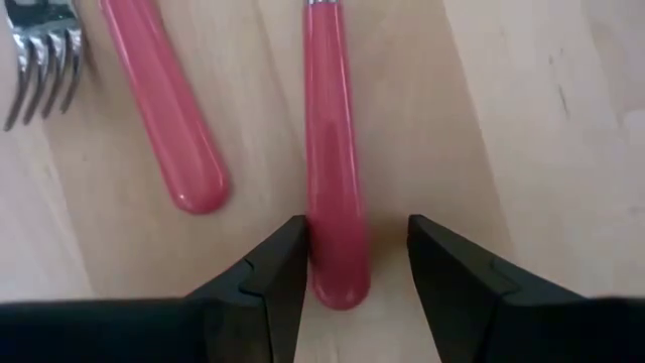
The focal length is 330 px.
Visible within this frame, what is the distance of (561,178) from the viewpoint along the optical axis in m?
0.109

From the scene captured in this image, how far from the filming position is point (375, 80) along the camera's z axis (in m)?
0.108

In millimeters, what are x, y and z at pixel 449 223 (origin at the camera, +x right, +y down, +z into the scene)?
(43, 14, 109)

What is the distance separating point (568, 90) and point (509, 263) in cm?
7.4

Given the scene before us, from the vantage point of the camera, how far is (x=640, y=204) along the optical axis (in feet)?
0.358

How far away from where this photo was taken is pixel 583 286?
0.358ft

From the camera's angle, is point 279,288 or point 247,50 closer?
point 279,288

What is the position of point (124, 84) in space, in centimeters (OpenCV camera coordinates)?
(-6.5, -3.2, 10.7)

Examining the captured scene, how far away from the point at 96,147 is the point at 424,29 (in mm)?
116

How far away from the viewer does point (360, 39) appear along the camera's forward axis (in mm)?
108

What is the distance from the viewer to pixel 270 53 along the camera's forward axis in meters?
0.108

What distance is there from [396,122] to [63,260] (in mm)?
119

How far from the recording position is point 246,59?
0.354ft

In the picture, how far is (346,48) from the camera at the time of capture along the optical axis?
10.5cm

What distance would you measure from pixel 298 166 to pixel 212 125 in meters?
0.031

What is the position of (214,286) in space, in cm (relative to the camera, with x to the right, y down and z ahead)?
(-2.1, 2.0, 6.4)

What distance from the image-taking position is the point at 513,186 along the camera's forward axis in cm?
10.9

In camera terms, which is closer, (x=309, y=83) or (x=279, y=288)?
(x=279, y=288)

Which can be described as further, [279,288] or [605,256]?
[605,256]

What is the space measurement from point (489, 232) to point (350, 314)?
54 millimetres

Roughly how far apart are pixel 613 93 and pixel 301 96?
104 millimetres
